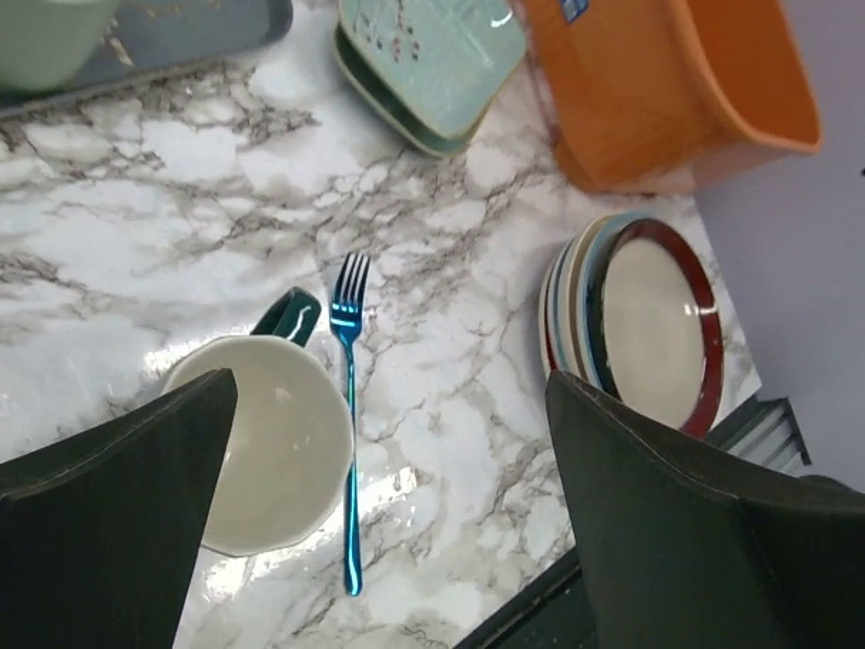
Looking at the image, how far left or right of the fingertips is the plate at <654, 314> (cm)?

right 23.3 cm

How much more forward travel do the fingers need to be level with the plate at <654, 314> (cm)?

25.1 cm

